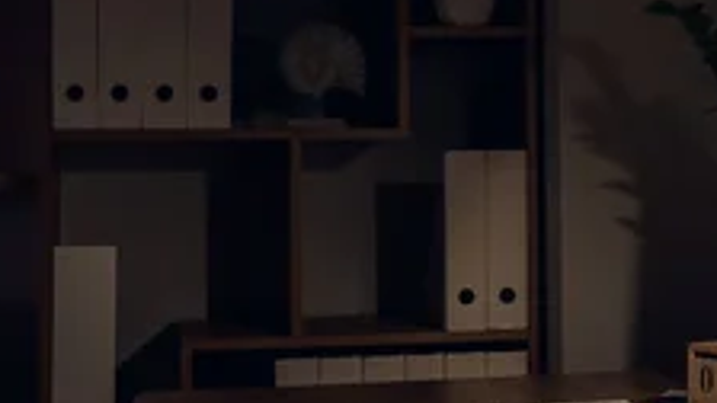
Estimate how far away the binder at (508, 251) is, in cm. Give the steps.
Edge pixels: (507, 150), (507, 330)
True span: about 30.8 cm
Span in pixels = 330 - 150 = 180 px
Focal length: about 1780 px
Distance from the camera = focal length * true span / span in pixels = 1780 * 30.8 / 180 = 304.6 cm
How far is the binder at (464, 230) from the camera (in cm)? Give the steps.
Edge pixels: (466, 151), (464, 332)
True span: about 30.7 cm
Span in pixels = sqrt((466 - 464)^2 + (332 - 151)^2) = 181 px
Distance from the camera = focal length * true span / span in pixels = 1780 * 30.7 / 181 = 301.9 cm
